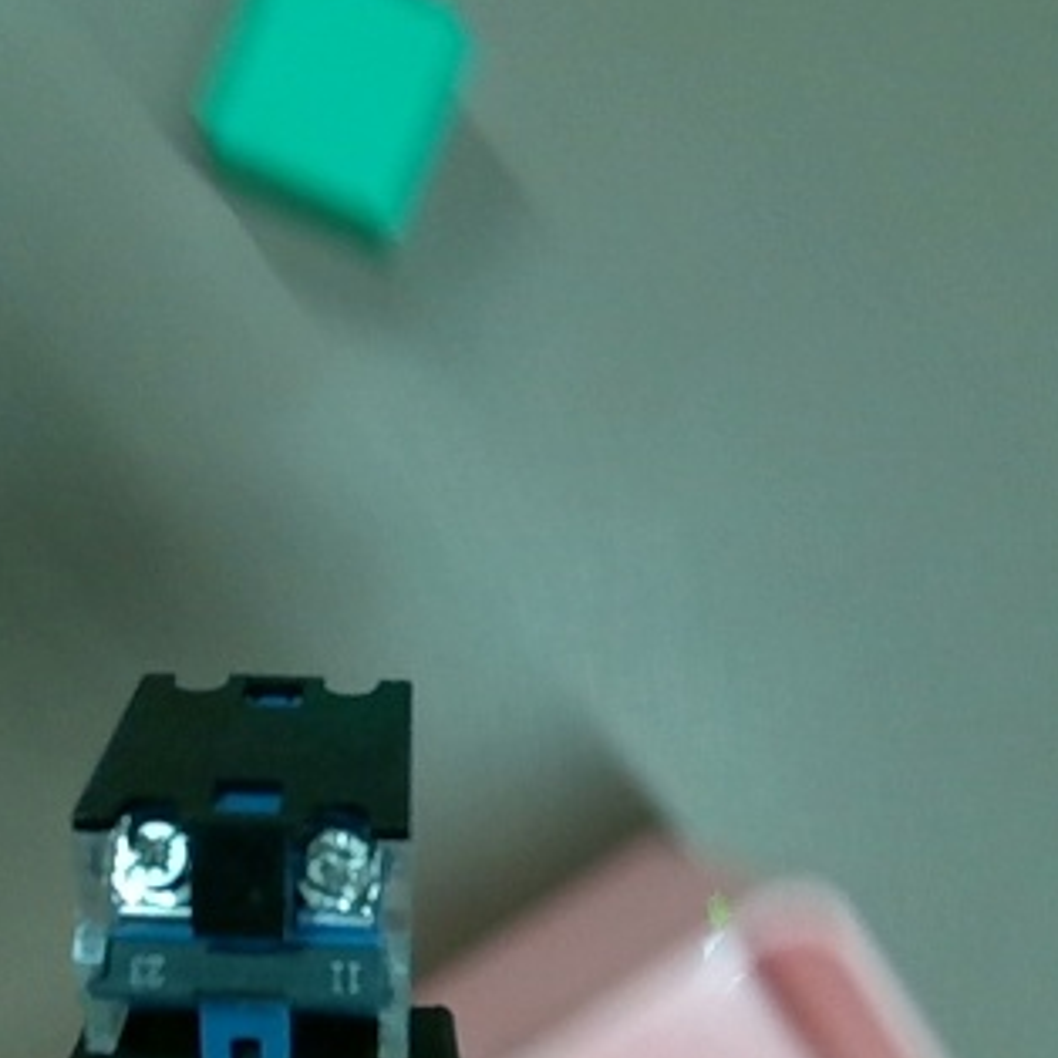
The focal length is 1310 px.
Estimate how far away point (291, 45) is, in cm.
29.8
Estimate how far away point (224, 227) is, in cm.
34.9
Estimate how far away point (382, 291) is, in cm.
35.1
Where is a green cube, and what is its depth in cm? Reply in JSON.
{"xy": [325, 102], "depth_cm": 29.9}
